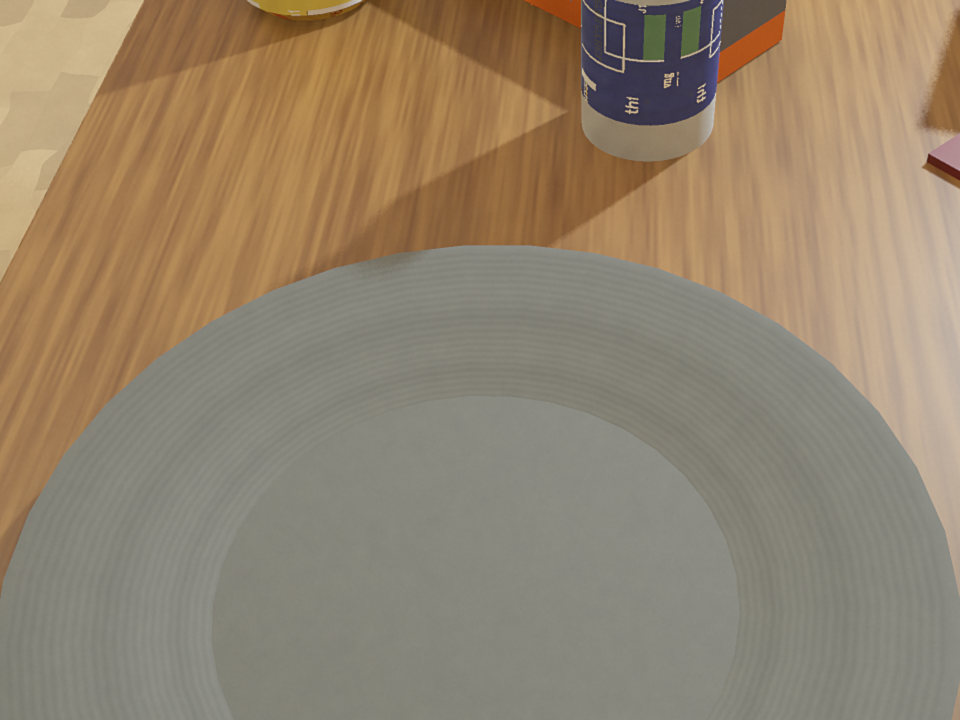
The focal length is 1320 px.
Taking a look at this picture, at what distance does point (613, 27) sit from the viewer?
42.0cm

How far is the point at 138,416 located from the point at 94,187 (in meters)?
0.132

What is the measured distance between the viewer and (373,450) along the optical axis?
36.3 centimetres

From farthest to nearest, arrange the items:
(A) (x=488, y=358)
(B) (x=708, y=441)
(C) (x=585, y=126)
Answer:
(C) (x=585, y=126), (A) (x=488, y=358), (B) (x=708, y=441)

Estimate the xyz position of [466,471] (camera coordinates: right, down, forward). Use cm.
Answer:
(-0.4, 3.0, 35.6)

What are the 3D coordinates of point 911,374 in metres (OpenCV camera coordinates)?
(0.123, 0.004, 0.377)

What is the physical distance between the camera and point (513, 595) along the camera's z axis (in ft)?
1.075

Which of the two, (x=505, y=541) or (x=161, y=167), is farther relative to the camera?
(x=161, y=167)

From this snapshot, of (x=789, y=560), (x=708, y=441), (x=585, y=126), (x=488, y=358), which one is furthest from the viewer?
(x=585, y=126)

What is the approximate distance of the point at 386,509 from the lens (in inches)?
13.73

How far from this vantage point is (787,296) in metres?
0.402

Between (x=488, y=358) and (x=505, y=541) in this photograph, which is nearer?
(x=505, y=541)

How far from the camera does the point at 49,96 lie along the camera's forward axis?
166.3cm

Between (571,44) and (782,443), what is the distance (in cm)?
21.9

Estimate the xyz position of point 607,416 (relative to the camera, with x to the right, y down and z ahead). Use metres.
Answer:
(0.035, 0.016, 0.366)

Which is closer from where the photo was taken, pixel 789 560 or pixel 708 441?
pixel 789 560

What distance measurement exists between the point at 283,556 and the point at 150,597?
0.114ft

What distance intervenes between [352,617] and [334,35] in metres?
0.274

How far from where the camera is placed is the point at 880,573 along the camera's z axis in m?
0.313

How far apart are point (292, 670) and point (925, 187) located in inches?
10.26

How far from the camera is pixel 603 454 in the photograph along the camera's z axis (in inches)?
14.08

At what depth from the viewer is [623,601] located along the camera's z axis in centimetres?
32.5
